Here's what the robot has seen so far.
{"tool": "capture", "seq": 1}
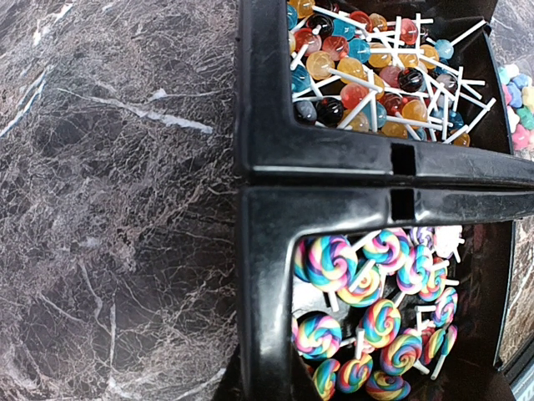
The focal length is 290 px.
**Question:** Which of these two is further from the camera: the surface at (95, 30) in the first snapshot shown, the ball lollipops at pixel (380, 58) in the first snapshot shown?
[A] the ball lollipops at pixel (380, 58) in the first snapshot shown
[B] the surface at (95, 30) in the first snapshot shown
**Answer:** B

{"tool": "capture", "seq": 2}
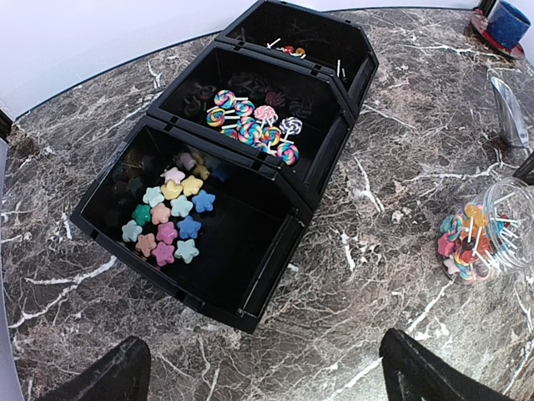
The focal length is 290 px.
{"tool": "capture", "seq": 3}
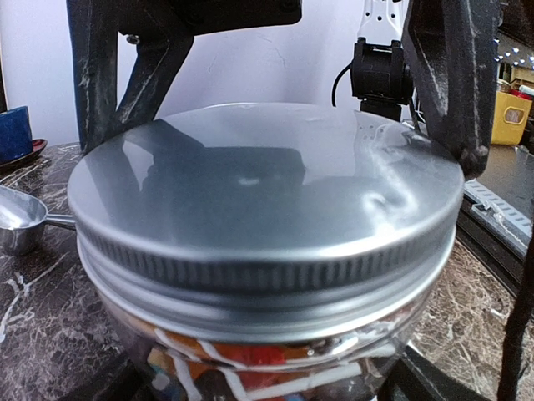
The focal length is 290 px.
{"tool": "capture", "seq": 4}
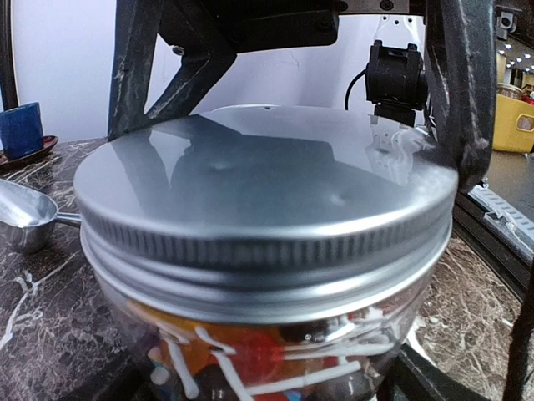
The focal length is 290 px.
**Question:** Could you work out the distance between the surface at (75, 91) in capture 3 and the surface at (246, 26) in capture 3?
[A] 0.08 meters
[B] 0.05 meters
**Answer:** A

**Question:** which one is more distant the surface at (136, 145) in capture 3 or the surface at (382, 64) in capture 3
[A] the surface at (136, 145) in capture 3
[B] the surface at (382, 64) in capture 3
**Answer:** B

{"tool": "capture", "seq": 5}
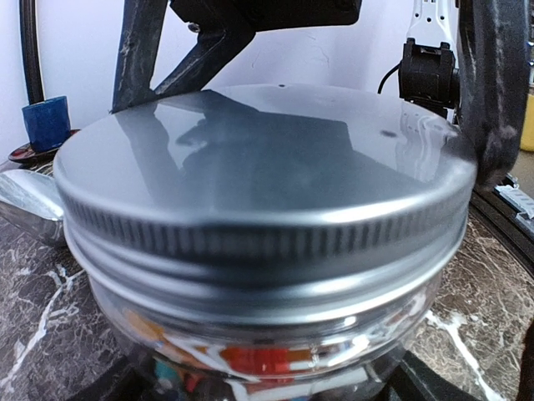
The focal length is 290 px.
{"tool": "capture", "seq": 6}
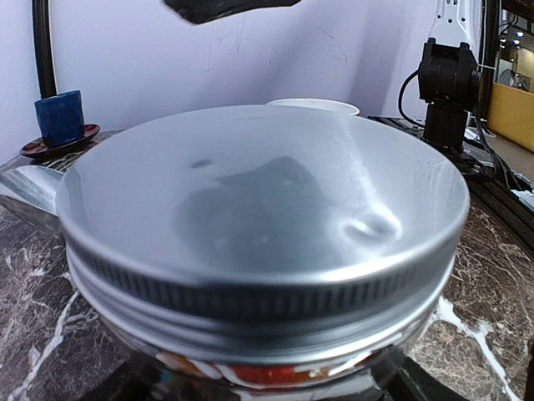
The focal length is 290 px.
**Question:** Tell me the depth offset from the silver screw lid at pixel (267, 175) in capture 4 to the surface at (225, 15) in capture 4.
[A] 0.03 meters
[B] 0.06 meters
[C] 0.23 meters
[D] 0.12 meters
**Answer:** B

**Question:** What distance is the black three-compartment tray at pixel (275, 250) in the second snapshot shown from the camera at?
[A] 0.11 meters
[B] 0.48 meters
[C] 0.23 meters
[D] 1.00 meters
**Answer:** C

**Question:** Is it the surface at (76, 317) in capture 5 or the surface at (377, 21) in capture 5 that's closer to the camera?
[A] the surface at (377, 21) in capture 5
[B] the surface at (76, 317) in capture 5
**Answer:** B

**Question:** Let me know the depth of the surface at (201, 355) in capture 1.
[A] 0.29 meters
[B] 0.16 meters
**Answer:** B

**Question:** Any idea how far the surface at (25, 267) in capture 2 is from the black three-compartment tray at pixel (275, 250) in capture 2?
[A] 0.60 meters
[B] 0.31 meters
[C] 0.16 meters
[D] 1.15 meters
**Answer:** B

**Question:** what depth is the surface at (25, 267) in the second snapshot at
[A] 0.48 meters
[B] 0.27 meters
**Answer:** B

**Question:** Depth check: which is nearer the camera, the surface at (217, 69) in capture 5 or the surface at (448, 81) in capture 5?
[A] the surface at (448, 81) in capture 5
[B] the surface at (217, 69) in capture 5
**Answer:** B

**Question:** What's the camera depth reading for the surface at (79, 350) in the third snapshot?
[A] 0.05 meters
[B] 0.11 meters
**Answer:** B

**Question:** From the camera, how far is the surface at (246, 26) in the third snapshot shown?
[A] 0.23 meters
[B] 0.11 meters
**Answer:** B

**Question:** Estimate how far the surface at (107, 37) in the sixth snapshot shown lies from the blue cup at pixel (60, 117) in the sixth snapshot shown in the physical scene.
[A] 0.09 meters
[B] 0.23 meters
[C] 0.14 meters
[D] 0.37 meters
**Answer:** B

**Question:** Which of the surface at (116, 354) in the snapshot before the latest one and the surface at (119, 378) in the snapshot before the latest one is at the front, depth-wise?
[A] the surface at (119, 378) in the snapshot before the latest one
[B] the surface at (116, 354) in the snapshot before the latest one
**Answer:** A

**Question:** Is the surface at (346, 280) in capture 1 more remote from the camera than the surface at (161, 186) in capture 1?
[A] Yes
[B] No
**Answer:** B

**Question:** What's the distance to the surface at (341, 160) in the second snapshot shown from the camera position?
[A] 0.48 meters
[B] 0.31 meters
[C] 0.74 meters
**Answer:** B

